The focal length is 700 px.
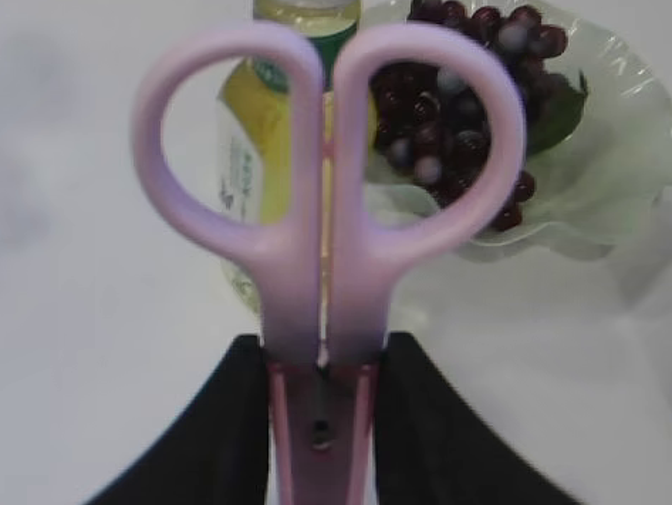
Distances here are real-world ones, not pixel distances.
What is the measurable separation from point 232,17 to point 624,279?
13.21 inches

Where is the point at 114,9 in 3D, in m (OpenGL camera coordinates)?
(-0.169, 0.185, -0.521)

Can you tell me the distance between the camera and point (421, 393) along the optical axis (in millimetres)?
96

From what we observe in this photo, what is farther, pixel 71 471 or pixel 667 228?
pixel 667 228

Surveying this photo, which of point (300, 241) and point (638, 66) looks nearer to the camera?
point (300, 241)

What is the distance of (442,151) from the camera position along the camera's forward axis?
15.88 inches

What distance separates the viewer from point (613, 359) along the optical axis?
38.2cm

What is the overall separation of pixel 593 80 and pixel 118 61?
1.074 ft

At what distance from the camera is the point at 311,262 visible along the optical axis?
0.352ft

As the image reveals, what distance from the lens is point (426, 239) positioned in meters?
0.11

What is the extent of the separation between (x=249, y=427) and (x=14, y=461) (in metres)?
0.27

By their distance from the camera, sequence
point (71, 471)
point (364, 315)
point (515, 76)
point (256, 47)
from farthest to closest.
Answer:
point (515, 76)
point (71, 471)
point (364, 315)
point (256, 47)

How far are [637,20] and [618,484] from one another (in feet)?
1.30

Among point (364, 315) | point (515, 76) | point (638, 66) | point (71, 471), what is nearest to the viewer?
point (364, 315)

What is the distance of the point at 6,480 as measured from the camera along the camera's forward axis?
1.042ft

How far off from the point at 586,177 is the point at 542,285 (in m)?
0.09

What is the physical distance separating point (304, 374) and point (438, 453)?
39 mm

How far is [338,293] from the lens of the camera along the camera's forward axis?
0.11m

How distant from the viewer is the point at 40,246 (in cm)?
39.1

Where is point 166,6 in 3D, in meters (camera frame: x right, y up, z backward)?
(-0.131, 0.190, -0.528)

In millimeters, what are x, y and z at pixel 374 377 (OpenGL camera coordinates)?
(6, -21, -120)

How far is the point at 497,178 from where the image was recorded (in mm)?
103
